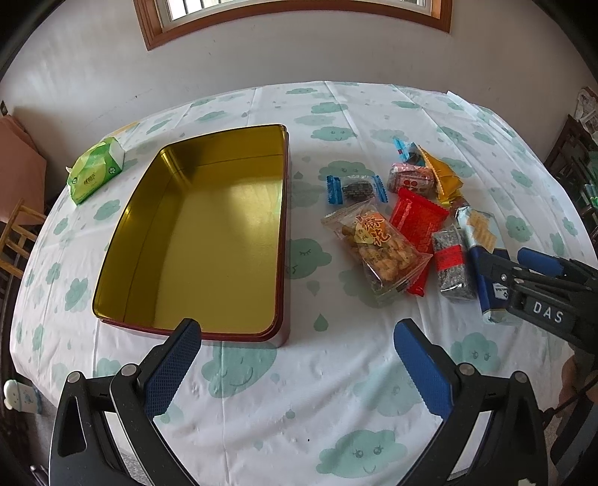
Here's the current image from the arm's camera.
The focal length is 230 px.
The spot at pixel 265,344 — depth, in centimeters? Approximately 14.5 centimeters.
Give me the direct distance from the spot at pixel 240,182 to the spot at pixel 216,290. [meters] I get 0.138 meters.
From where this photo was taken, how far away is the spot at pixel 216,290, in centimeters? Around 19.8 centimeters.
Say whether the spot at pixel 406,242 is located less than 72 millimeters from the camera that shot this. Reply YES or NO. NO
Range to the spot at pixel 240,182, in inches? 10.5 inches, roughly.
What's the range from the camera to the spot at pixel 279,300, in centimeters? 13.7 centimeters.
